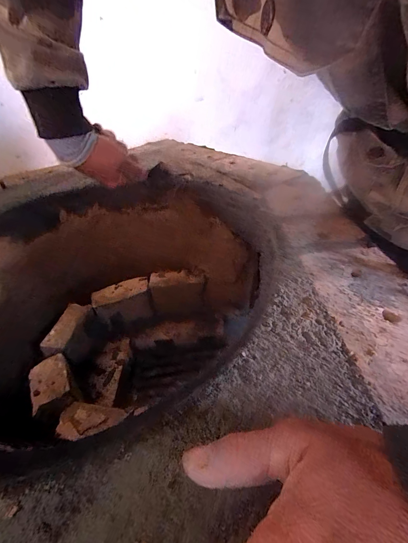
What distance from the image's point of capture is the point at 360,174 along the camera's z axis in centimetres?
40.4

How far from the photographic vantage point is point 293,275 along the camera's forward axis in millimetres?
310

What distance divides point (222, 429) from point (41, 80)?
1.319ft

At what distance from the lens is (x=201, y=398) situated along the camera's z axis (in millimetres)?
203

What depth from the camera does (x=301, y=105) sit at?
1.36 meters

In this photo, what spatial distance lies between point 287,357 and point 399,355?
9.2cm

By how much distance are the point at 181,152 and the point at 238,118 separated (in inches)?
20.89

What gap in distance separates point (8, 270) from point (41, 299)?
9.9 cm

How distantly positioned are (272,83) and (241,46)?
229 millimetres

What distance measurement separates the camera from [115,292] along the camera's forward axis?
632 millimetres

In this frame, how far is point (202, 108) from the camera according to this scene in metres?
1.05

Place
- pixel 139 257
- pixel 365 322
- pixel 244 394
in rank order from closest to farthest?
pixel 244 394, pixel 365 322, pixel 139 257

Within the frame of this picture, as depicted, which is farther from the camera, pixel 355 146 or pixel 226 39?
pixel 226 39

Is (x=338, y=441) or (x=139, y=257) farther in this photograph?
(x=139, y=257)

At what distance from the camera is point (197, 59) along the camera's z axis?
0.96 m

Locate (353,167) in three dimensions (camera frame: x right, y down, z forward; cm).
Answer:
(23.1, -16.1, 41.0)

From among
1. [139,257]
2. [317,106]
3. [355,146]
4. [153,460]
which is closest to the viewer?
[153,460]

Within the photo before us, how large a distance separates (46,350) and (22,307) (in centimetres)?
14.3

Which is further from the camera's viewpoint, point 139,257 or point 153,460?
point 139,257

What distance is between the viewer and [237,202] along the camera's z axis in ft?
1.64

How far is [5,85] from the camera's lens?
2.249ft

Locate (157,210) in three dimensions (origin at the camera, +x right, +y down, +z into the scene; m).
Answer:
(-0.106, -0.141, 0.610)

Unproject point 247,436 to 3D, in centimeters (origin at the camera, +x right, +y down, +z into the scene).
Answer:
(2.3, 9.0, 14.4)
